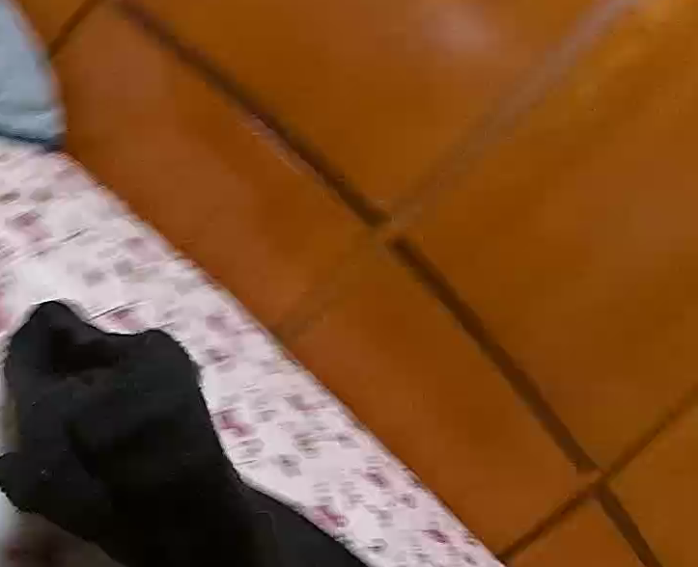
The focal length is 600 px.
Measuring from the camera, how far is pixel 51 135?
1.659 feet

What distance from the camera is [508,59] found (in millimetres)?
555

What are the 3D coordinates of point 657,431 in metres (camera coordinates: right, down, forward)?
(0.384, 0.159, 0.636)

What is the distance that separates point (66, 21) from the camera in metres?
0.540

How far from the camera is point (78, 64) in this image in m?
0.551

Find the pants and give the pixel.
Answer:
[113,430]

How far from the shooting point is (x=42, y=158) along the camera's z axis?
460 mm

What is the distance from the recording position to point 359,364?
62.3 centimetres

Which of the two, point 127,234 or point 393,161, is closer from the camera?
point 127,234

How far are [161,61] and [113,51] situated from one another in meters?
0.054

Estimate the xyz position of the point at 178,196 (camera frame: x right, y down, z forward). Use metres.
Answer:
(-0.170, -0.091, 0.584)

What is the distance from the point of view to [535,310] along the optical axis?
610 mm

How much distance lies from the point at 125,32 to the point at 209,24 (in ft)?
0.291

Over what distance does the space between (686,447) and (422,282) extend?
0.406 metres

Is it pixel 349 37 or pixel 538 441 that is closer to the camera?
pixel 349 37

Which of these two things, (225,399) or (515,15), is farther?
(515,15)

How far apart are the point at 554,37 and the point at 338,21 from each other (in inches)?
8.64

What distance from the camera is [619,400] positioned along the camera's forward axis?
2.065 ft
